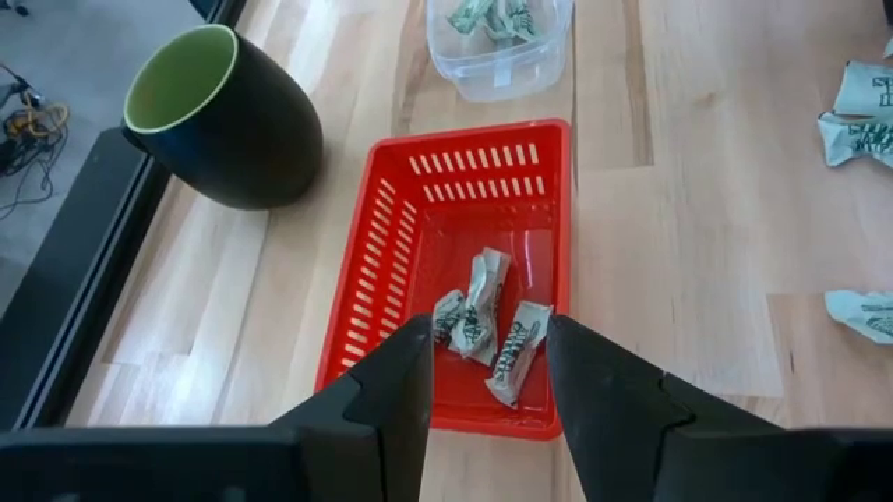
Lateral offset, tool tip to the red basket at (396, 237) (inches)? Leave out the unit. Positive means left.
1.7
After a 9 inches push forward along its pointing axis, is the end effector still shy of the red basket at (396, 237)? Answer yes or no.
No.
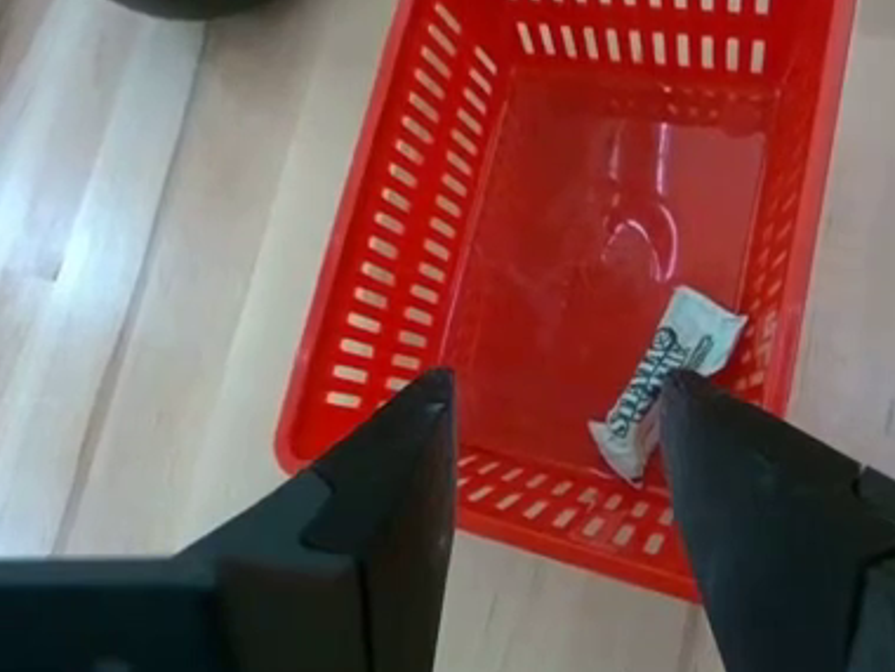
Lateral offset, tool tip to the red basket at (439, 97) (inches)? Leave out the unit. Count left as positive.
1.0
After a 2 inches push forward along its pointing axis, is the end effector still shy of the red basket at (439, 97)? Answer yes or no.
Yes.
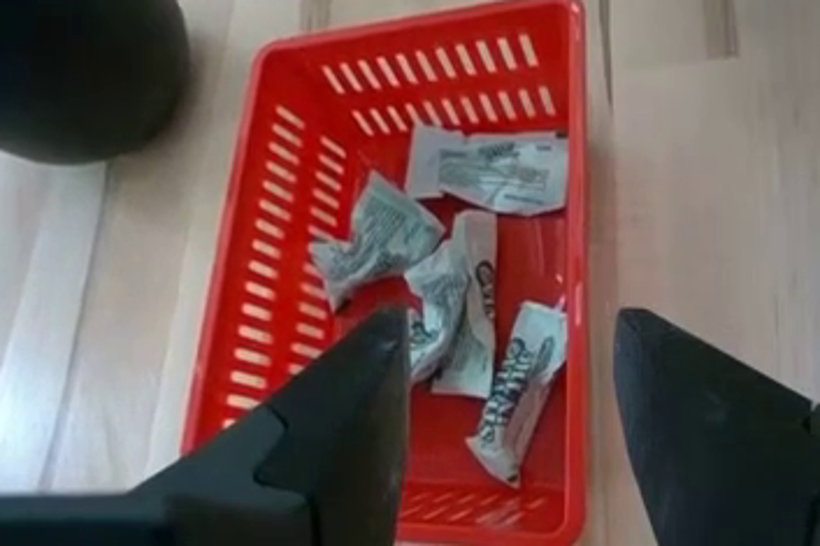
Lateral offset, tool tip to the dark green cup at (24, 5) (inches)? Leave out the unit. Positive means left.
6.1
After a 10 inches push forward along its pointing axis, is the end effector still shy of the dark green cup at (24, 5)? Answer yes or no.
No.
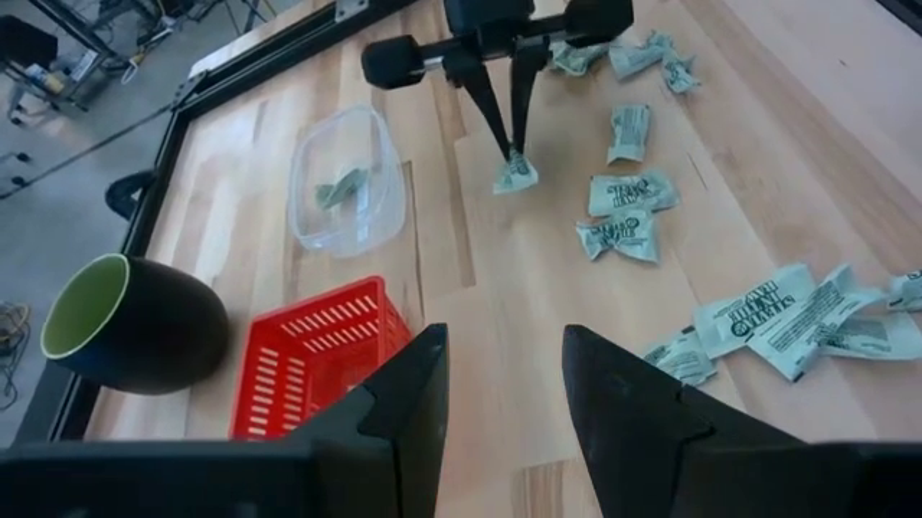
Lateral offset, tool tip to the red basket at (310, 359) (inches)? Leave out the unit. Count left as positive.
5.1
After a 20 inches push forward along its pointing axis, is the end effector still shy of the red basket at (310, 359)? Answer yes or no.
No.
